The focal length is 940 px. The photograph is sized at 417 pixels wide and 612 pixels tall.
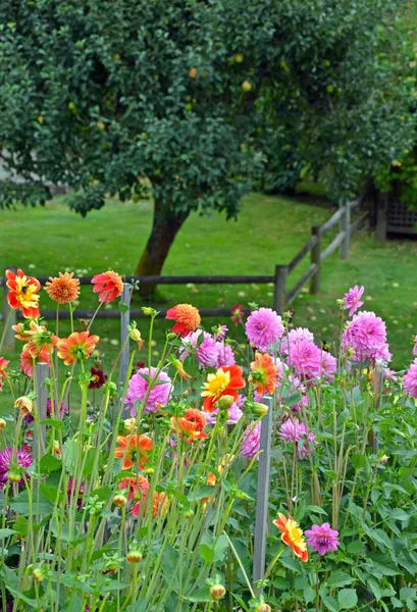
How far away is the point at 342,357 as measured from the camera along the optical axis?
3.42 meters

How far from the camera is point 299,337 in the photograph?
316 centimetres

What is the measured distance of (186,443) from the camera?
2.31 metres

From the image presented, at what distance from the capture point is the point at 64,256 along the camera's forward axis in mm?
13438

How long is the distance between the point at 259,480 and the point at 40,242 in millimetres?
12799

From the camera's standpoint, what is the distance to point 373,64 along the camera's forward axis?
9086 mm

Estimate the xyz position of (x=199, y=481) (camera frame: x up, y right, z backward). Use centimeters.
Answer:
(-41, -2, -220)

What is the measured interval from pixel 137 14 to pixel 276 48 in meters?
1.27

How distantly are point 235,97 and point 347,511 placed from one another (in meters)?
6.83

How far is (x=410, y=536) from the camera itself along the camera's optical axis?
2.78m

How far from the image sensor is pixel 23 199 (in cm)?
867

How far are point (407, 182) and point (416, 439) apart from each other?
41.4 feet

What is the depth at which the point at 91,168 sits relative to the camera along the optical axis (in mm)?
8422

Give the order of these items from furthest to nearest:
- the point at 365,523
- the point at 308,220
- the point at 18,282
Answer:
the point at 308,220 → the point at 365,523 → the point at 18,282

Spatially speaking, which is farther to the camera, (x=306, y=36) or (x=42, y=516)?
(x=306, y=36)

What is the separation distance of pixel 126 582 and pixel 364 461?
2.73 ft

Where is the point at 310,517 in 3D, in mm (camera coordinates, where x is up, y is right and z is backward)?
(-626, 302, -2793)

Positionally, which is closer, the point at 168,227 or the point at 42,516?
the point at 42,516

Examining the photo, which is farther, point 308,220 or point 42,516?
point 308,220

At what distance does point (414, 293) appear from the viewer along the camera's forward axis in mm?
12477

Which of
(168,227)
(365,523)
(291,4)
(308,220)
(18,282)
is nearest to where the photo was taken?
(18,282)

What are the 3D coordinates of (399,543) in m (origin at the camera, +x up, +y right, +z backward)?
(-0.71, 0.57, -2.81)

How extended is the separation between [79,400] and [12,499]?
203 inches
